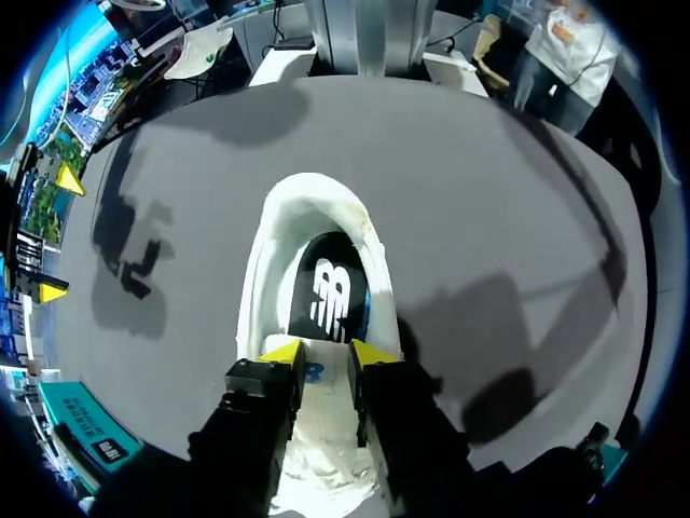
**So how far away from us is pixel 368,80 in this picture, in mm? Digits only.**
256

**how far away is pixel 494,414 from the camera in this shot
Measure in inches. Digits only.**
6

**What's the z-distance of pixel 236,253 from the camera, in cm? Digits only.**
22

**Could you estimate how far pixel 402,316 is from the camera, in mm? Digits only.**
189

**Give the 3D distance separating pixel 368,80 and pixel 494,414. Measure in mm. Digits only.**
452

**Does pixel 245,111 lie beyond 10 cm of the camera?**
yes

